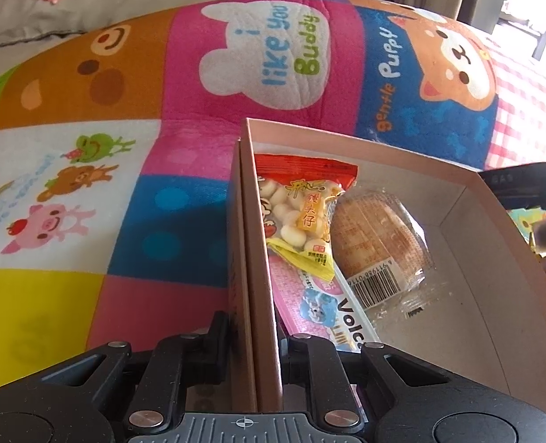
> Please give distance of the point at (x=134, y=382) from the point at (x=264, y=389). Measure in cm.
3.7 centimeters
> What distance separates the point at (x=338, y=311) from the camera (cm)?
16.2 centimeters
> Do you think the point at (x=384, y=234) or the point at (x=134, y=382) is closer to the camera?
the point at (x=134, y=382)
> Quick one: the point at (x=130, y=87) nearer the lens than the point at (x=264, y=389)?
no
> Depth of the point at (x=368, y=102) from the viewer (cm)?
32.7 centimeters
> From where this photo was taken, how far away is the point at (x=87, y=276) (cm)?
16.6 centimeters
